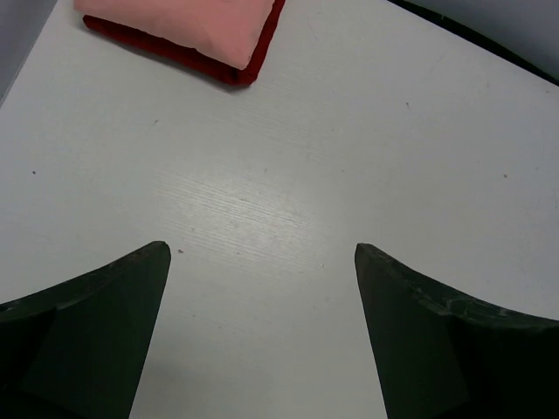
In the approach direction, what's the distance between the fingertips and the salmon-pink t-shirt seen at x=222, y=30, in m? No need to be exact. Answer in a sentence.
Counting only the direction the gripper points, the salmon-pink t-shirt seen at x=222, y=30 is ahead of the jaw tips by 0.34m.
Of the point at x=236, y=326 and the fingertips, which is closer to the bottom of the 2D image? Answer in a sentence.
The point at x=236, y=326 is nearer the bottom of the 2D image than the fingertips.
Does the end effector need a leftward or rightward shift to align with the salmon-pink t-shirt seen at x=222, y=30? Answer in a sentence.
Horizontally, the salmon-pink t-shirt seen at x=222, y=30 is offset from the gripper to the left.
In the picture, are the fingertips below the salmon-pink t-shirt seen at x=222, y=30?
Yes.
